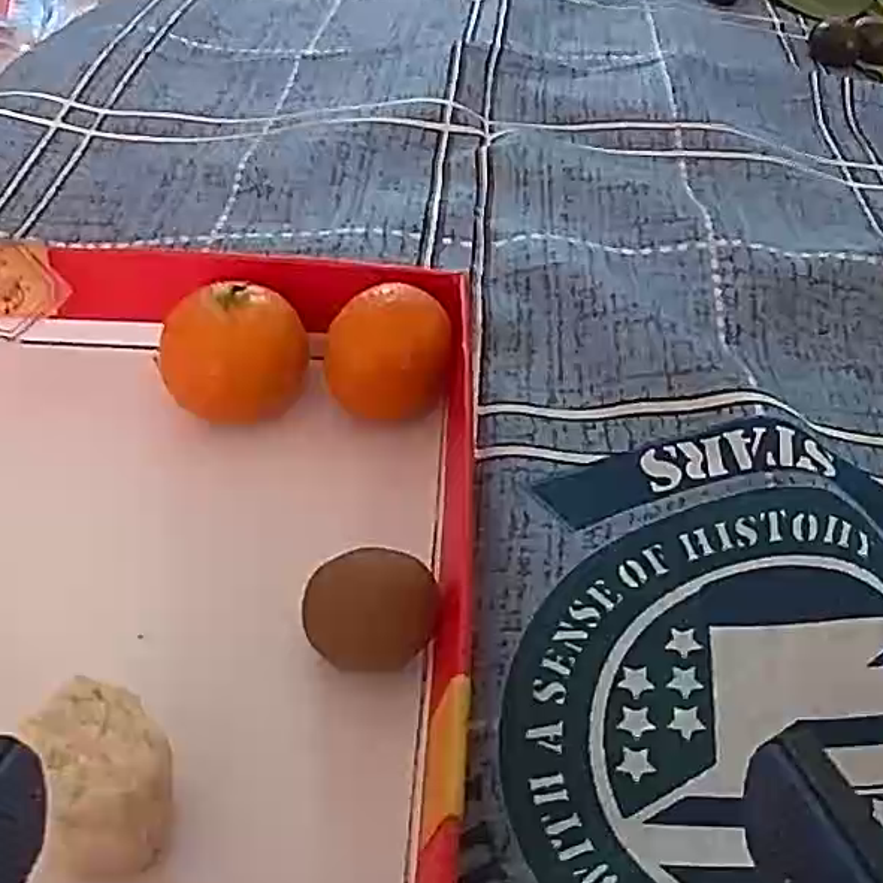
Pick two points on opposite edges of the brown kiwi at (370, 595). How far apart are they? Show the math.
Physical span ≈ 2.3 cm
Edges: (370, 547), (370, 673)
Span in pixels = 673 − 547 = 126 px
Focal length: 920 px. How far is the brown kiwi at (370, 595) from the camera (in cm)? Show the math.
Depth = focal length × physical span / span in pixels = 920 × 2.3 / 126 = 16.8 cm
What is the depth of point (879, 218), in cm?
27.9
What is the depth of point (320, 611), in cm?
16.8
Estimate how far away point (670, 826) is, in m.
0.157
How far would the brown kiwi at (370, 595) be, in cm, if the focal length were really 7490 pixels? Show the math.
Depth = focal length × physical span / span in pixels = 7490 × 2.3 / 126 = 136.7 cm
